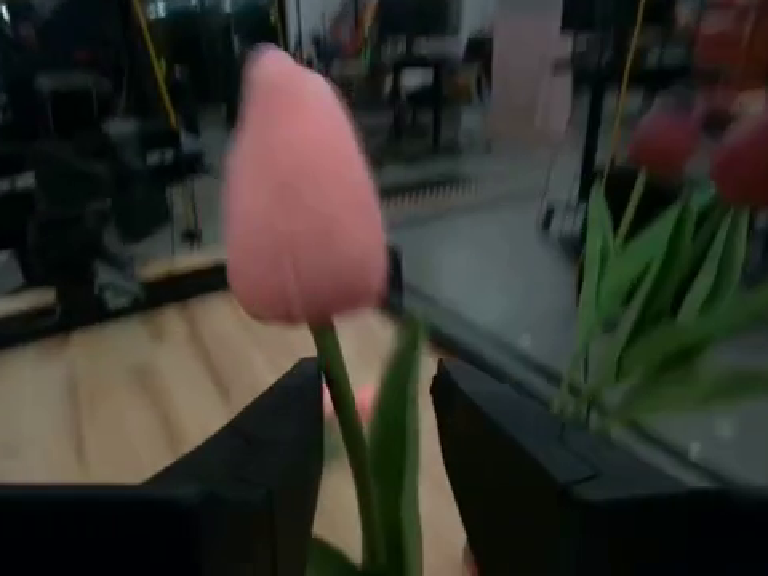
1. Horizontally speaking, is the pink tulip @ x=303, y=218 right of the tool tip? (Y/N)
N
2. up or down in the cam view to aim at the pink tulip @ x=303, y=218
up
